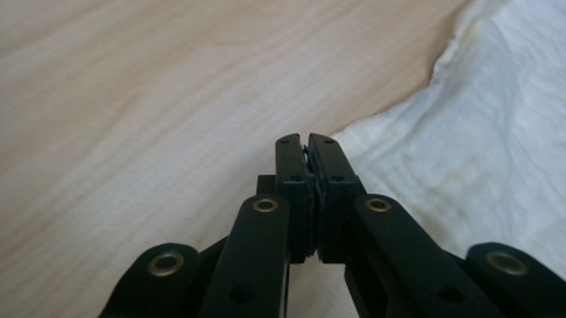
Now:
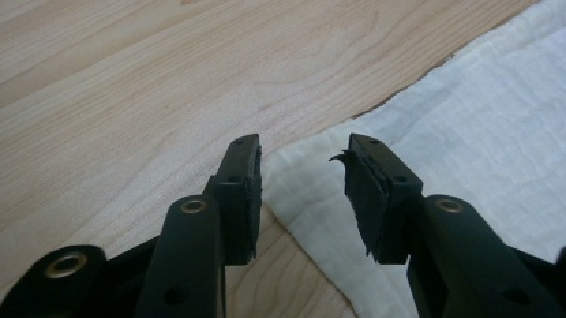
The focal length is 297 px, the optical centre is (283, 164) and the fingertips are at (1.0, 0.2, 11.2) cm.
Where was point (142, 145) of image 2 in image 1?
[105, 107]
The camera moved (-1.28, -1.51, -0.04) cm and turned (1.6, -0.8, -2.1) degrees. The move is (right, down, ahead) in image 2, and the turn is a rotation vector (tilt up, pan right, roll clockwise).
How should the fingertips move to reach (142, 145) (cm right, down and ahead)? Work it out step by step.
Match in image 1: (105, 107)
Lens distortion: small
Without the rotation = (105, 107) rotated by (-1.6, 0.8, 2.1) degrees = (114, 110)
Shift in y = 110 - 145 = -35 px
Pixels from centre = 110 - 164 = -54 px
Depth = (focal length * move down - pixels from centre * move ahead) / shift = (297 * (-1.51) - (-54) * (-0.04)) / (-35) = (-448.47 - 2.16) / (-35) = -450.63 / (-35) = 12.9 cm
Right of the camera = (x - centre x) * depth / focal length = (142 - 283) * 12.9 / 297 = -6.1 cm
Down from the camera = (y - centre y) * depth / focal length = (145 - 164) * 12.9 / 297 = -0.8 cm
Offset = (right, down, depth) - fingertips = (-6.1, -0.8, 12.9) - (1.0, 0.2, 11.2) = (-7.1, -1.0, 1.7) cm
Between the fingers? no
